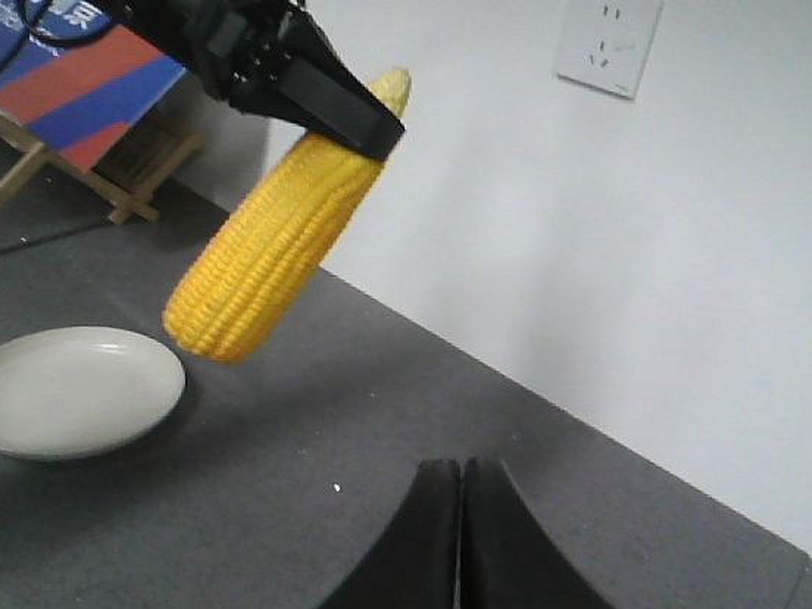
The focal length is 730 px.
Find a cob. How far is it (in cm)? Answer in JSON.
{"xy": [269, 246], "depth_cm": 35.5}
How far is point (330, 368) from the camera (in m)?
0.832
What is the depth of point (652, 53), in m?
0.655
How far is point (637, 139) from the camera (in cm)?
68.9
